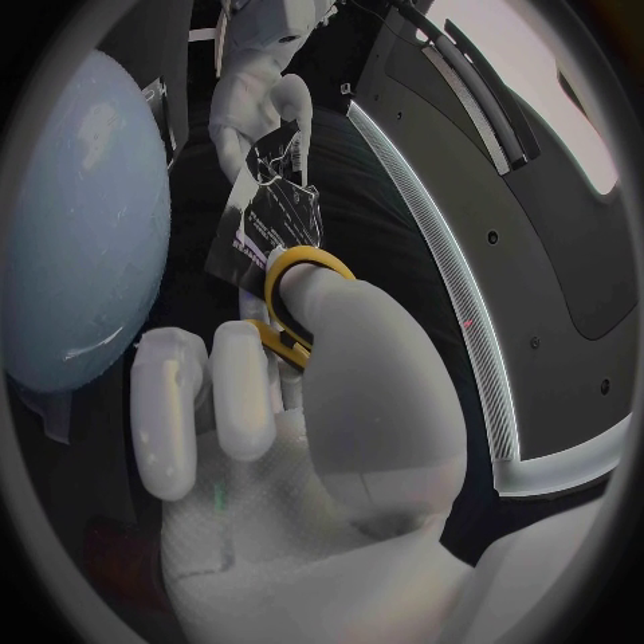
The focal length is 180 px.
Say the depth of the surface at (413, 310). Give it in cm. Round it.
99 centimetres.
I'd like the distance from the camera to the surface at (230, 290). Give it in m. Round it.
0.62 metres.
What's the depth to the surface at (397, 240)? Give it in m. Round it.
1.20 metres.
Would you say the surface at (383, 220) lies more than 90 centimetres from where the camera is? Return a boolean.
True
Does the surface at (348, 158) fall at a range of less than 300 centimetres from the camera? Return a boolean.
True
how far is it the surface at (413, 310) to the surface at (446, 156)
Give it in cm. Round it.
115 centimetres.
